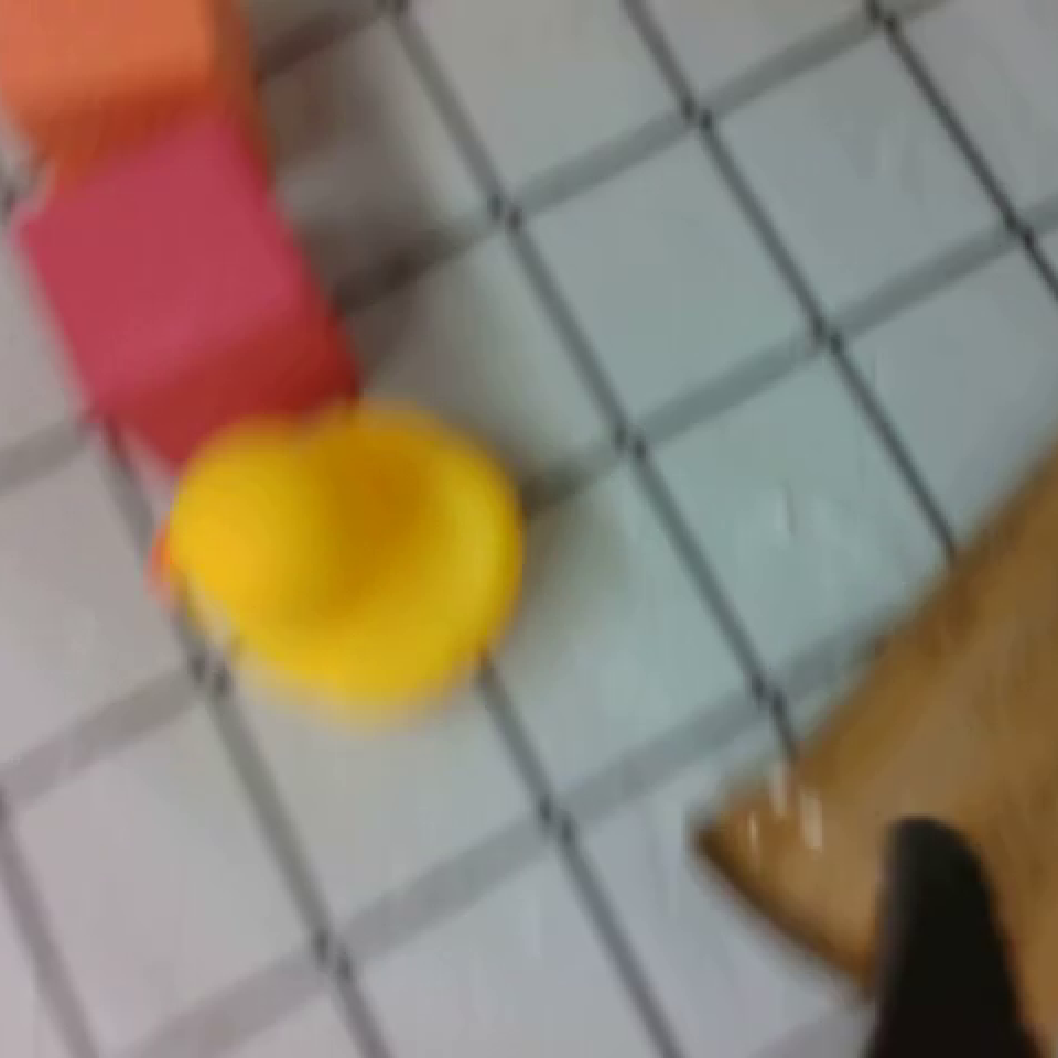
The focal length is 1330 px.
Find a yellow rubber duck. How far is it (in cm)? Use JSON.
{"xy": [347, 538], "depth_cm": 20.2}
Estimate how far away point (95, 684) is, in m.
0.229
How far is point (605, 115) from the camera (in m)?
0.256
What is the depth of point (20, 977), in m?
0.217
